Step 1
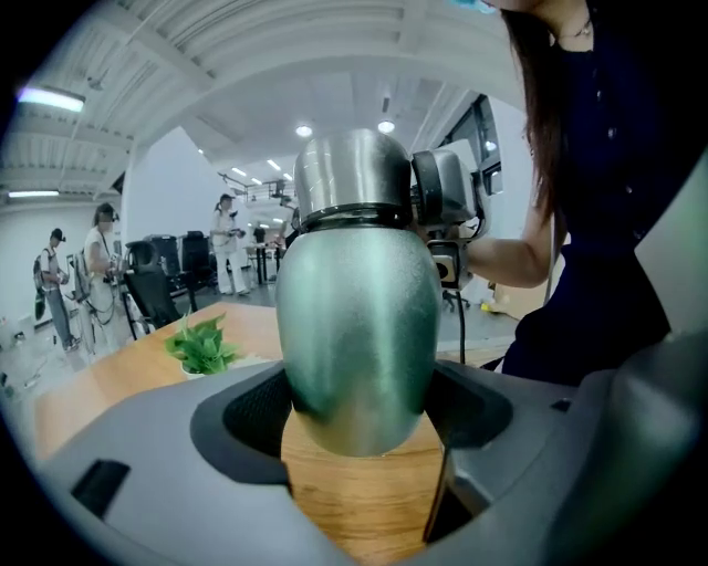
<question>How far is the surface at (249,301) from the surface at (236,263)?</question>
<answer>0.73 meters.</answer>
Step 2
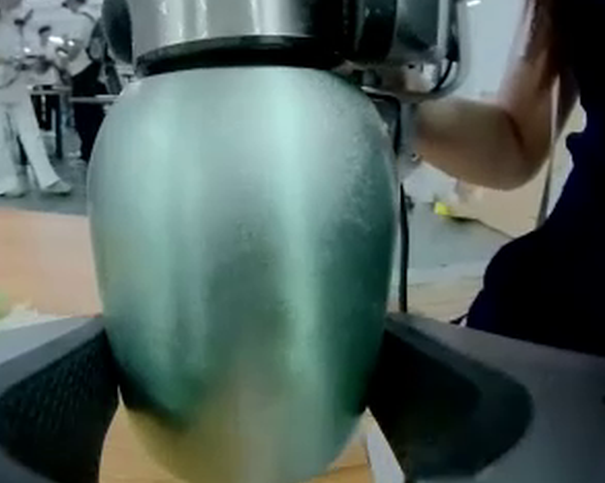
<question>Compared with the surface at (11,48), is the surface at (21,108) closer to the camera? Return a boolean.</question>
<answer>False</answer>
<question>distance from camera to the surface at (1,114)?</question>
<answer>1.36 meters.</answer>
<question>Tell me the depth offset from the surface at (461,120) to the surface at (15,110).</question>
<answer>1.17 meters.</answer>
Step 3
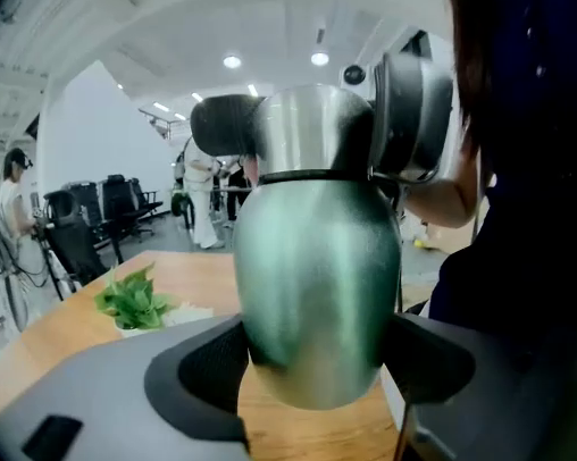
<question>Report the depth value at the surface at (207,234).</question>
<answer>2.12 meters.</answer>
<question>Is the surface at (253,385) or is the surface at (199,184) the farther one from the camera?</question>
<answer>The surface at (199,184).</answer>
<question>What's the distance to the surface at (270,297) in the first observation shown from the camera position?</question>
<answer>2.65 meters.</answer>
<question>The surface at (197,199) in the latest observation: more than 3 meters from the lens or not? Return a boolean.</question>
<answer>False</answer>
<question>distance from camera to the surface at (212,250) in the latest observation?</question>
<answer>2.14 meters.</answer>
